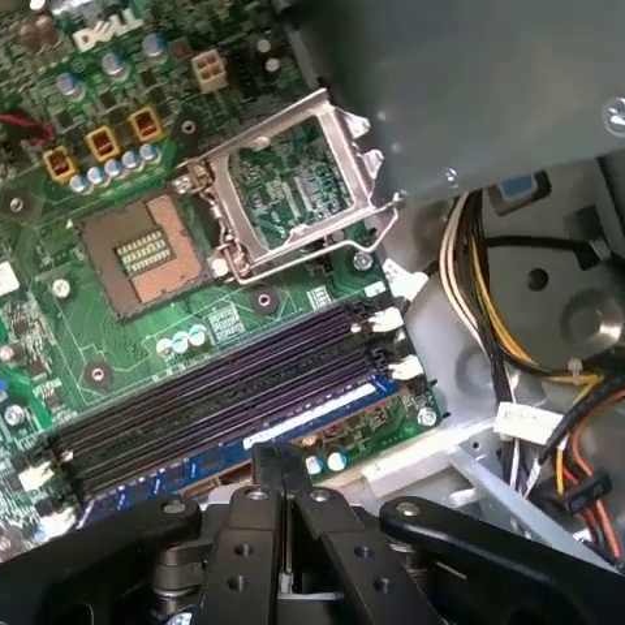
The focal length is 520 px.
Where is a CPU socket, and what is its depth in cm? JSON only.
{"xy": [142, 254], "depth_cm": 20.6}
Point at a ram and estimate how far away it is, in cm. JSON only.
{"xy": [311, 414], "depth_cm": 19.2}
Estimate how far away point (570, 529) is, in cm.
22.7
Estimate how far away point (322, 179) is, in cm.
20.5
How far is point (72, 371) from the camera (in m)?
0.211
